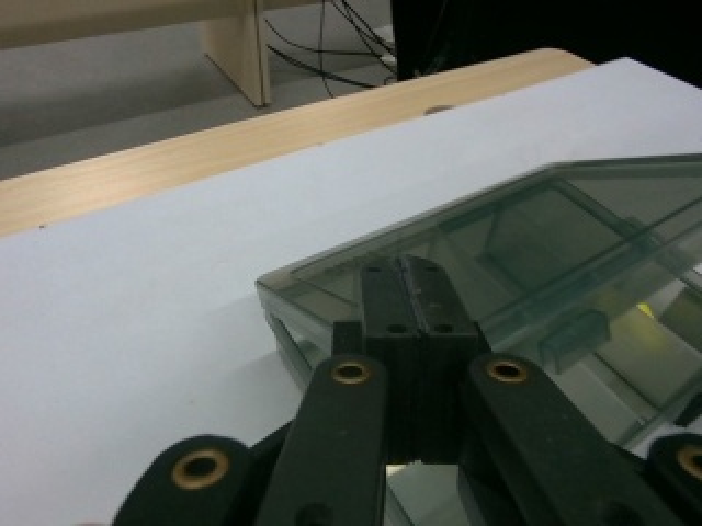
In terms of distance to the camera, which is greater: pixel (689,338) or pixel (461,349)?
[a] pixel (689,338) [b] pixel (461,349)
[a]
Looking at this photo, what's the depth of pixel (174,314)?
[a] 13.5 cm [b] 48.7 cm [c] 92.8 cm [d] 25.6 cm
[d]
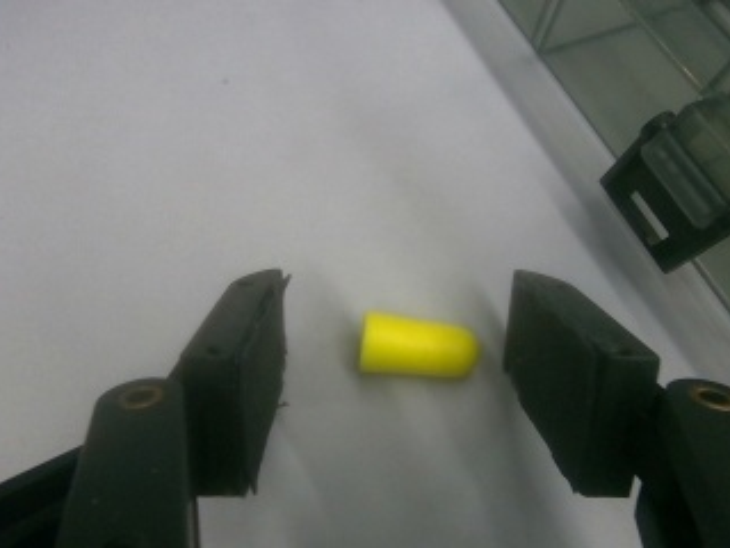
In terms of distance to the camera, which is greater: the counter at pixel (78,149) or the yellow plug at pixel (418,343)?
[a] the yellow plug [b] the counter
[b]
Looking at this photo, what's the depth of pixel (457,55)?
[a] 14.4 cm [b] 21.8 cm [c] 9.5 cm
[a]
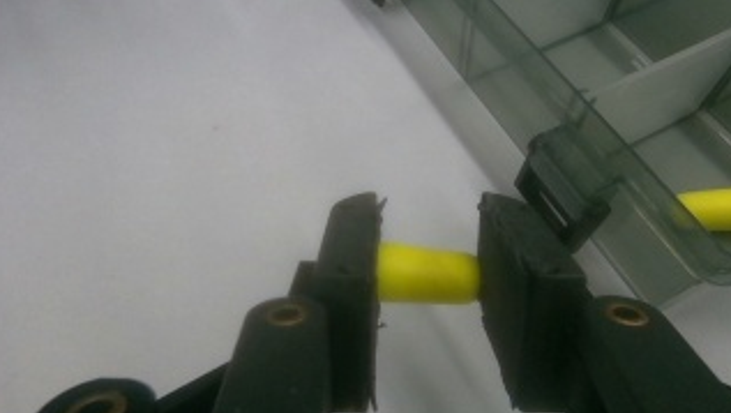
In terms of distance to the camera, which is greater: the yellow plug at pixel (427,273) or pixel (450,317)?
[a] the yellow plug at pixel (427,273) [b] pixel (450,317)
[b]
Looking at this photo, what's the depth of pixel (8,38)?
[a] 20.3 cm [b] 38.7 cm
[a]
